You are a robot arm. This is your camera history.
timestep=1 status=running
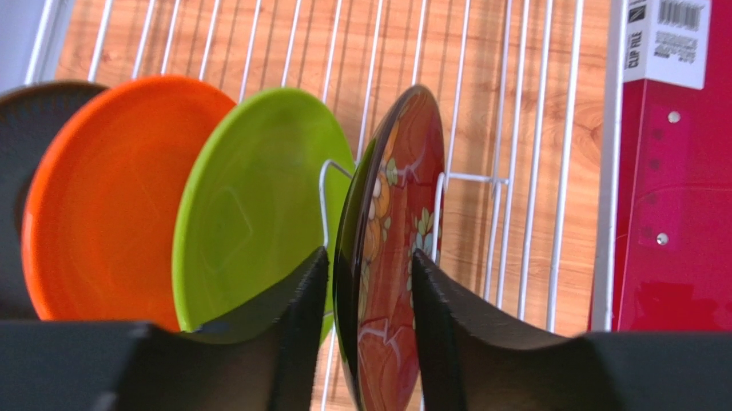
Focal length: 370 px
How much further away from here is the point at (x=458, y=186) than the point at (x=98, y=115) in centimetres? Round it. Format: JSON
{"result_cm": 13}
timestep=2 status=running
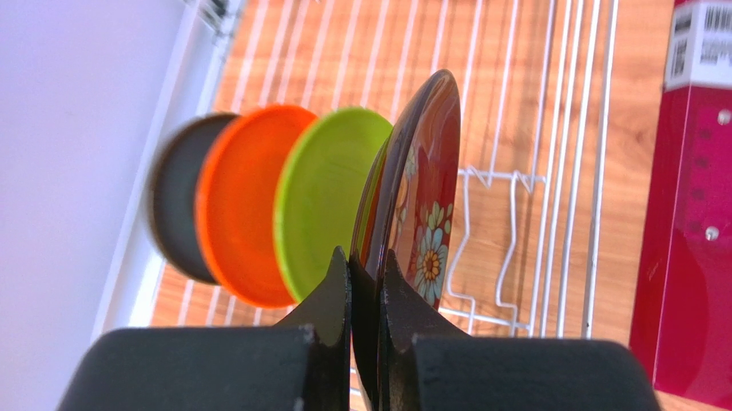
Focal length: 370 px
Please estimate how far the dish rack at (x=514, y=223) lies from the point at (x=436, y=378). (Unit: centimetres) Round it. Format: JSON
{"result_cm": 29}
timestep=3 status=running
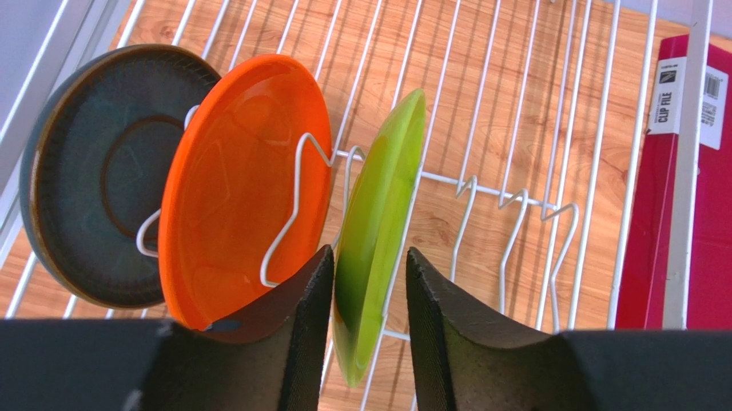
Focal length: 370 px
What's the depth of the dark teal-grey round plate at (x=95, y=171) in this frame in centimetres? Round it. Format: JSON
{"result_cm": 16}
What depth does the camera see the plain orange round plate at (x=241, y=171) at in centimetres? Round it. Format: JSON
{"result_cm": 18}
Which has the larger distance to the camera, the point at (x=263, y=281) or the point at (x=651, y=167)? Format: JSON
{"result": "point at (x=651, y=167)"}
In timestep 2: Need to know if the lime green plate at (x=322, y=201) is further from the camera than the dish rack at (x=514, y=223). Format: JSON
{"result": false}
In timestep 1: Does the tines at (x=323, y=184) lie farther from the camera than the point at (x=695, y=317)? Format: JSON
{"result": false}
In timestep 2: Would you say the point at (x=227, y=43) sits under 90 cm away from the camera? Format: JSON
{"result": true}
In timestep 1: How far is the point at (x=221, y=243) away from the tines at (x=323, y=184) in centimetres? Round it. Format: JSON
{"result_cm": 8}
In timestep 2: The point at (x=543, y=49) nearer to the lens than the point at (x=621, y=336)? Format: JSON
{"result": false}
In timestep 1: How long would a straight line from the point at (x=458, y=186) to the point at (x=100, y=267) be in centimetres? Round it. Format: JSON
{"result_cm": 22}
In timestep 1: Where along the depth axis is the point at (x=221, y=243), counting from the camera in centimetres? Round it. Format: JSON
{"result_cm": 15}
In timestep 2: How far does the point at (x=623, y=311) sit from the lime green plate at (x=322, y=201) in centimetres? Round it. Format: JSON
{"result_cm": 23}
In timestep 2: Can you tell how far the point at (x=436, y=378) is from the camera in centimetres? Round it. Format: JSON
{"result_cm": 3}
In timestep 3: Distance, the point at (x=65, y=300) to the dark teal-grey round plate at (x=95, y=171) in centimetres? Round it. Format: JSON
{"result_cm": 15}
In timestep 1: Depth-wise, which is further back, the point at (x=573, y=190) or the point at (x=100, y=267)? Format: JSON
{"result": "point at (x=573, y=190)"}
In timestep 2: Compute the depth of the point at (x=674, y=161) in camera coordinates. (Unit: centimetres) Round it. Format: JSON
{"result_cm": 27}
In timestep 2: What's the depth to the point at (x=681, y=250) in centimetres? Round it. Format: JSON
{"result_cm": 26}
